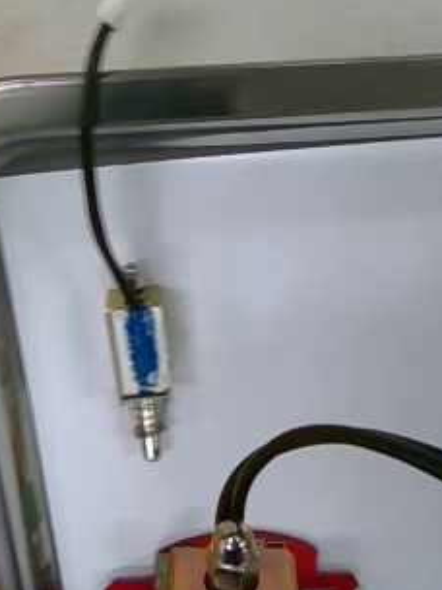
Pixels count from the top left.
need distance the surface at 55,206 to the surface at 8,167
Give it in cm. 1.6
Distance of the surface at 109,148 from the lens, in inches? 7.6
